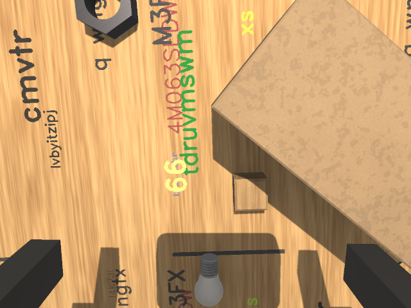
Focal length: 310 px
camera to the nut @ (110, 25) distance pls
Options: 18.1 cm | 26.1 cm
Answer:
18.1 cm
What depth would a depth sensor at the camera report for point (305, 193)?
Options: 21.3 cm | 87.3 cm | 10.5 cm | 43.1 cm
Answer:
21.3 cm
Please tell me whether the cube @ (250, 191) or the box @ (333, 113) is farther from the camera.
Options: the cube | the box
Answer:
the cube
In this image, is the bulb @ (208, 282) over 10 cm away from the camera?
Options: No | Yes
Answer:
Yes
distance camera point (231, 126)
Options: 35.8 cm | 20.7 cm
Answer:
20.7 cm
